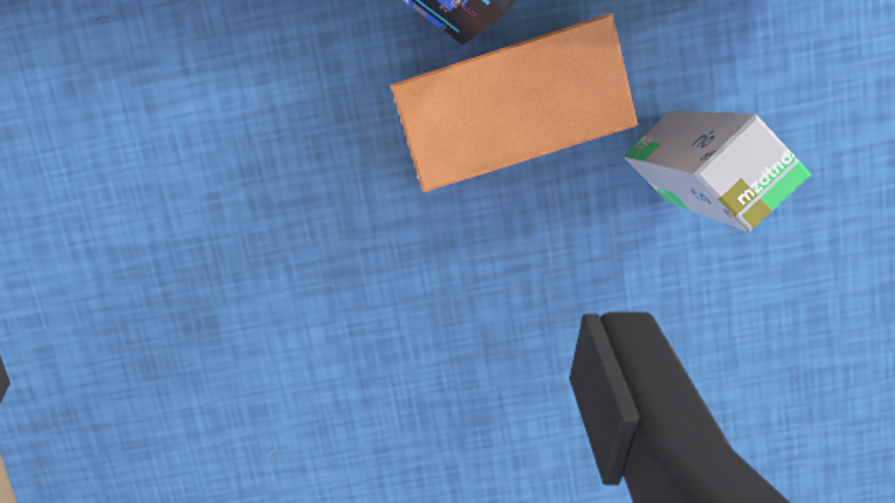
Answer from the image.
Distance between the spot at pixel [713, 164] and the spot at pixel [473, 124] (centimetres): 6.1
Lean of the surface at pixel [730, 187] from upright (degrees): 90
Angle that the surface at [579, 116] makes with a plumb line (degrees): 90
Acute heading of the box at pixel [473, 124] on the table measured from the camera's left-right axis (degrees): 16
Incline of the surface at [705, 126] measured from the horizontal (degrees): 90
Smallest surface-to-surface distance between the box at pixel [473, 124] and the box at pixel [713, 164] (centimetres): 1.0
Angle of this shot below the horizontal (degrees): 78
